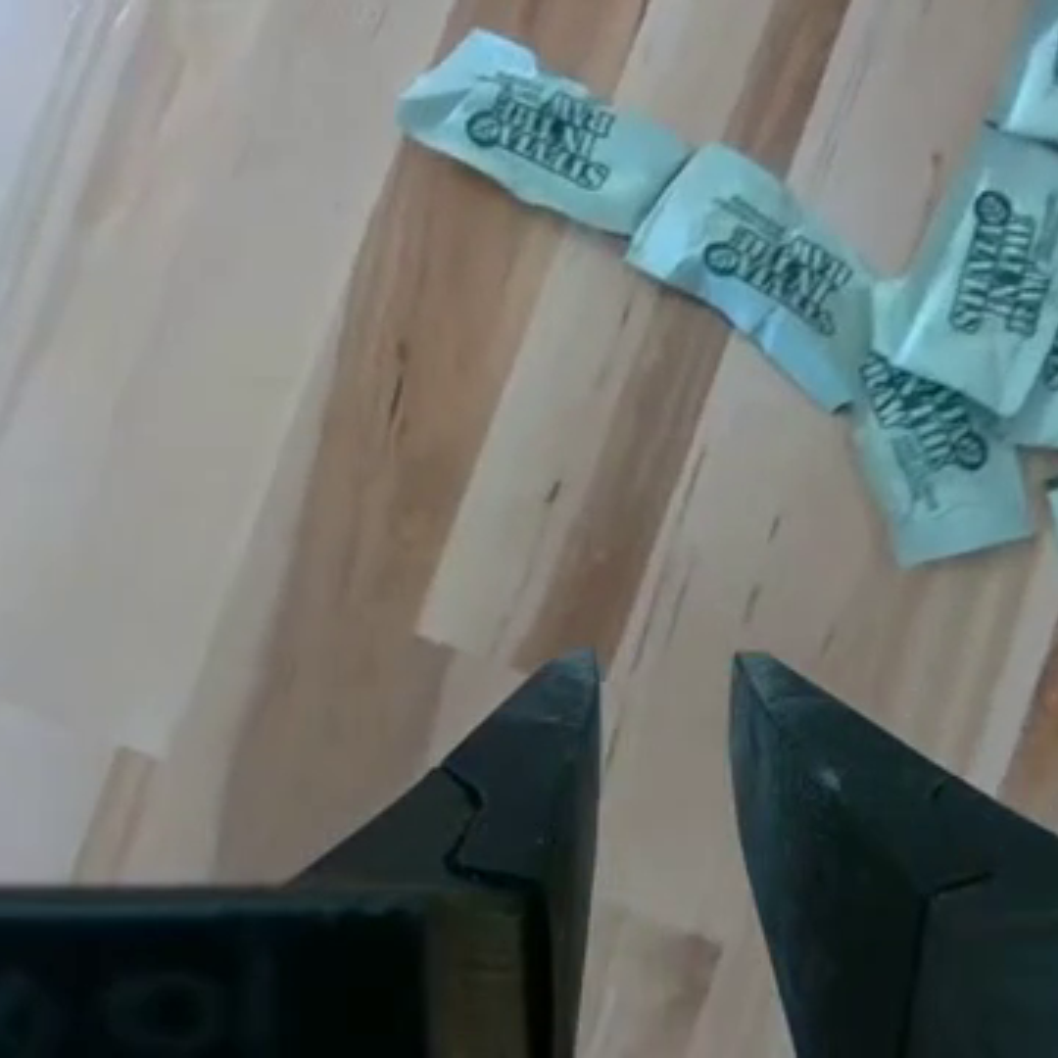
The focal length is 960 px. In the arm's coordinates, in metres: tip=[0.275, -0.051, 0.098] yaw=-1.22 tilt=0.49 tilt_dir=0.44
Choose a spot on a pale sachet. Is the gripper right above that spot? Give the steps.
Pale sachet: pixel (586, 160)
Going straight down, the gripper lands at: (659, 687)
Offset right in the picture ≈ -0.016 m
Offset up in the picture ≈ 0.120 m
Picture right, in the arm's axes = (cos(yaw), sin(yaw)) = (cos(-1.22), sin(-1.22)) = (0.344, -0.939)
Picture up, in the arm's axes = (-sin(yaw), cos(yaw)) = (0.939, 0.344)
Move = offset right · picture right + offset up · picture up = -0.016 · (0.344, -0.939) + 0.120 · (0.939, 0.344) = (0.107, 0.056) m
Target = tip + move = (0.275, -0.051) + (0.107, 0.056) = (0.382, 0.005) m
Distance to move = √(0.107² + 0.056²) = 0.121 m
Lined up (within 0.02 m)? 0.121 ≥ 0.02, so no
